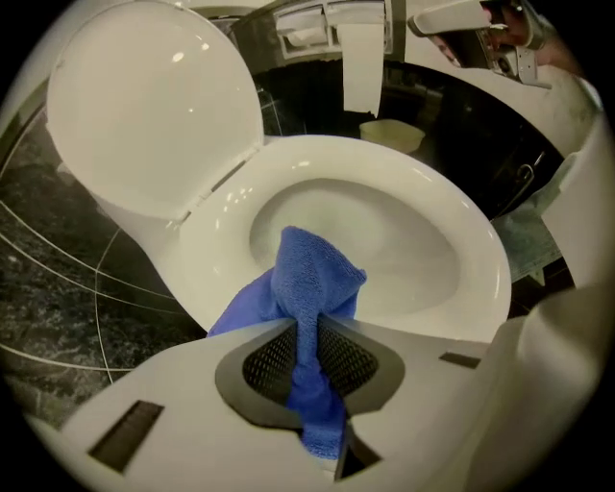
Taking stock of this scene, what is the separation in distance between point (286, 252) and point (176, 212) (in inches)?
8.50

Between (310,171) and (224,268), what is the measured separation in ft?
0.735

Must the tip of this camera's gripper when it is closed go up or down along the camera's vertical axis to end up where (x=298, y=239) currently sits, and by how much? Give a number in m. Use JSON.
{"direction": "up", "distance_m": 0.056}

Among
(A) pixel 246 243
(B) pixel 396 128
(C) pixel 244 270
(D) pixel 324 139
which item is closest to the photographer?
(C) pixel 244 270

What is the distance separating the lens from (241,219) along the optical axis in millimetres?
219

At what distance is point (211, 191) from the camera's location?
0.216 m

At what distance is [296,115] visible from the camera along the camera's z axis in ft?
2.145

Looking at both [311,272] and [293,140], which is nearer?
[311,272]

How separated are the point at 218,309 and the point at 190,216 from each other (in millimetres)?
162

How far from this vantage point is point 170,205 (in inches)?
7.02

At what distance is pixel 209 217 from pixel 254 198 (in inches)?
3.19

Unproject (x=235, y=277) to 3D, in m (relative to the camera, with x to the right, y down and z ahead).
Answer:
(-0.083, 0.041, 0.166)

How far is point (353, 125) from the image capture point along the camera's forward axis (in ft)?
2.130

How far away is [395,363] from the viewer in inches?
1.64

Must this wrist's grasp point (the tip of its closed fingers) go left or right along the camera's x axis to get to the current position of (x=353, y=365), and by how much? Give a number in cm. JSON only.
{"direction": "right", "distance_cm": 1.8}

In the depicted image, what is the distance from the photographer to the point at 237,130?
8.62 inches

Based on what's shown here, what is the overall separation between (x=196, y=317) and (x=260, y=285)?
0.344ft

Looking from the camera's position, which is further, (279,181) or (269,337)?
(279,181)

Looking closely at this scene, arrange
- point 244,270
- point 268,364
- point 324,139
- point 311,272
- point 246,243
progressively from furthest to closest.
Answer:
point 324,139 → point 246,243 → point 244,270 → point 311,272 → point 268,364

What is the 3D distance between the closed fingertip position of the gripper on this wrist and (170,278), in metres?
0.219

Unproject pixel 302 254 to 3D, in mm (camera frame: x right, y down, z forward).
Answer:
(-1, 8, 107)

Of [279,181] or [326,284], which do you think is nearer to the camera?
[326,284]

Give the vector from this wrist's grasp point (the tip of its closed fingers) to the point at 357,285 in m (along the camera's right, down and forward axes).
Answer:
(0.036, -0.019, 0.001)

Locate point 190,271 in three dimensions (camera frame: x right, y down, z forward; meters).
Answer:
(-0.155, 0.038, 0.168)

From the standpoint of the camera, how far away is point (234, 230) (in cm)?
20.7

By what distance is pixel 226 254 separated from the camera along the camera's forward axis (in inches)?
7.21

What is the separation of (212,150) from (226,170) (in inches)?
1.75
